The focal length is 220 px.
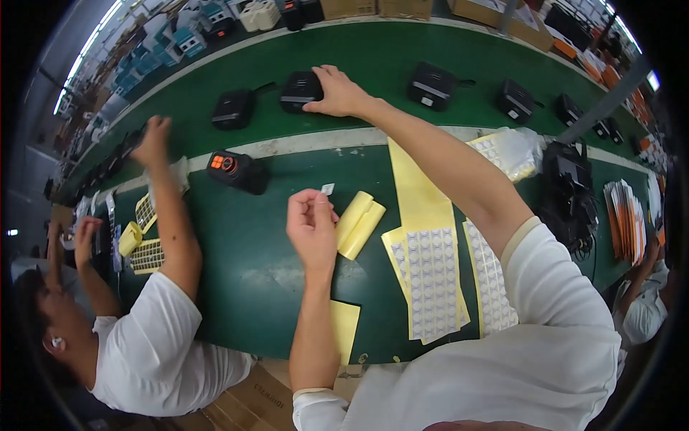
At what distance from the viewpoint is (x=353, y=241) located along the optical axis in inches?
13.16

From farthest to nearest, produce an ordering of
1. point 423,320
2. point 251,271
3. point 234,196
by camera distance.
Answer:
1. point 234,196
2. point 251,271
3. point 423,320

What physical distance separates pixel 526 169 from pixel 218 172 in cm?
57.1

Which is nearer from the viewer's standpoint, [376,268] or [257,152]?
[376,268]

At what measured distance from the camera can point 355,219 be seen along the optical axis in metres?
0.332

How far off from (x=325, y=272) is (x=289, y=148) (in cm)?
24.9

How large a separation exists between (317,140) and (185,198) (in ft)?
1.092

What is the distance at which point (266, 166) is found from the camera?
0.408 m

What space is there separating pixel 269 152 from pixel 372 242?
0.866 feet

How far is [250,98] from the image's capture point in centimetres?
43.0

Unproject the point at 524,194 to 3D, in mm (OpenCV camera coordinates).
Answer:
(439, -48, 401)

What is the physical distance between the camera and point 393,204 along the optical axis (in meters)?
0.366

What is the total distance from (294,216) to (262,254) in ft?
0.453

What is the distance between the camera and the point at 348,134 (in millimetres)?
401

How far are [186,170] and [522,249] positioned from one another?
2.047 ft

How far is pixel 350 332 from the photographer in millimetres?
332

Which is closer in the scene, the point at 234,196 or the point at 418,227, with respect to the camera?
the point at 418,227

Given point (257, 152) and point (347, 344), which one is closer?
point (347, 344)

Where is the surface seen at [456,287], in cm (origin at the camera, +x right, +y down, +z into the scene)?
(19.0, 12.4, 32.5)

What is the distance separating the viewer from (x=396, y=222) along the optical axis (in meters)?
0.358

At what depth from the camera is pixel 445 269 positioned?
1.088 ft

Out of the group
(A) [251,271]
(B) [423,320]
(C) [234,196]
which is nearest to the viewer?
(B) [423,320]

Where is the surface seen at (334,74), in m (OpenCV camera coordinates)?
(-0.017, -0.250, 0.337)
